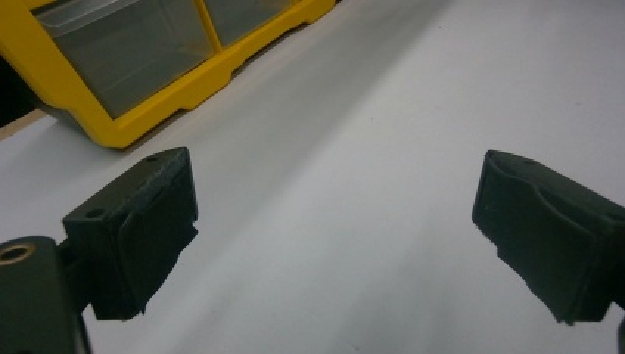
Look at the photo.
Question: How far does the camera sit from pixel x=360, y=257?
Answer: In camera coordinates, pixel x=360, y=257 has a depth of 6.2 in.

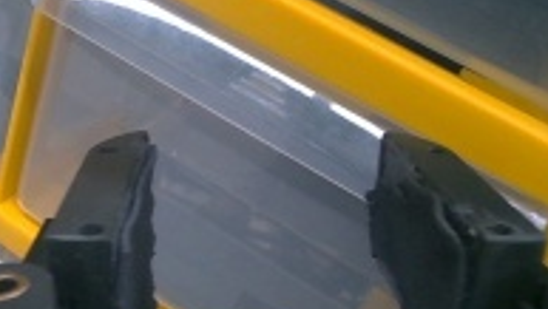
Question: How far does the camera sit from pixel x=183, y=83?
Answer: In camera coordinates, pixel x=183, y=83 has a depth of 5.0 in.

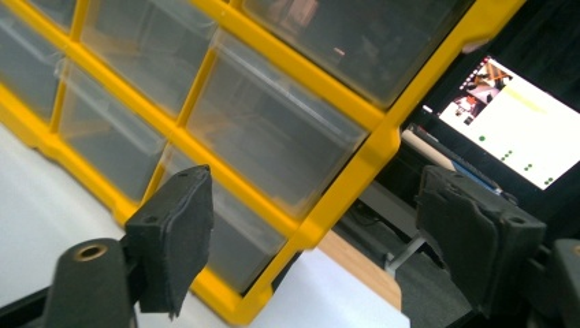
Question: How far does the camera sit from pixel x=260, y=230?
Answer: In camera coordinates, pixel x=260, y=230 has a depth of 8.4 in.

